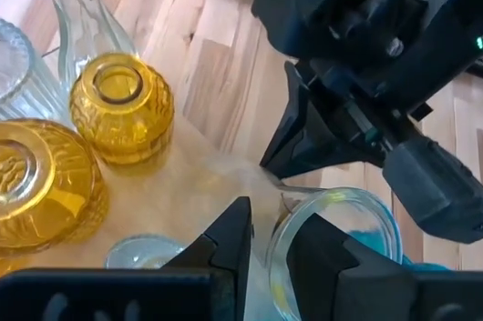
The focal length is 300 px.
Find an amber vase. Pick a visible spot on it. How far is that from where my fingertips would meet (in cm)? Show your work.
Where the fingertips would meet: pixel (270, 211), depth ≈ 11.0 cm
Amber vase: pixel (29, 193), depth ≈ 12.9 cm
Forward = object depth - fingertip depth = 12.9 - 11.0 = 1.9 cm
Right of the fingertips ≈ -10.5 cm
Down from the fingertips ≈ -0.4 cm
Straight-line distance = sqrt(forward^2 + right^2 + down^2) = sqrt(1.9^2 + (-10.5)^2 + (-0.4)^2) = 10.7 cm
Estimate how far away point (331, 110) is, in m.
0.164
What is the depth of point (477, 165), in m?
0.387
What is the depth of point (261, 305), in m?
0.217
